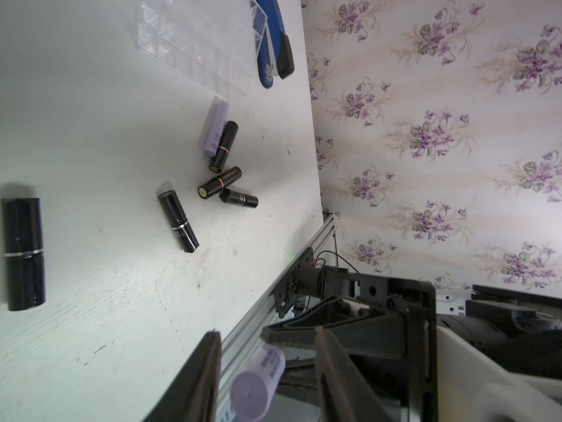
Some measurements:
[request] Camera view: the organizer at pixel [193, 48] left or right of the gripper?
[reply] left
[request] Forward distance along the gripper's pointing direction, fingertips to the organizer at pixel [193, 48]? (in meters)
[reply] 0.311
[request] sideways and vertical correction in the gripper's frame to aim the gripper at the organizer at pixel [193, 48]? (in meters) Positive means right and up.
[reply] -0.103, 0.124
